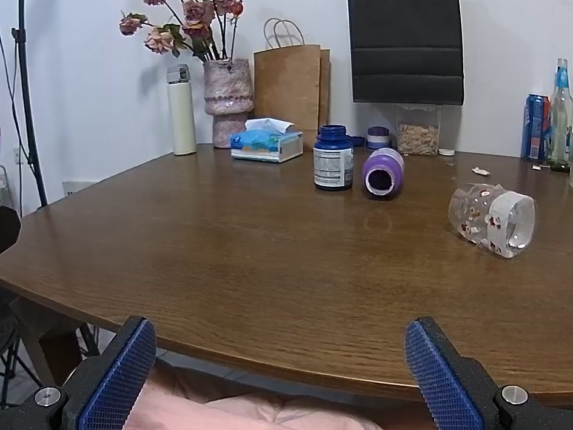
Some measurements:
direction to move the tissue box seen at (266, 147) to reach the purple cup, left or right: right
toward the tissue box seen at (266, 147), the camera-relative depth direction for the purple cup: farther
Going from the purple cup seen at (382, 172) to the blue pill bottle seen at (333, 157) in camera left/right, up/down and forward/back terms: 6.9 cm to the left, 2.6 cm up and 2.9 cm forward.
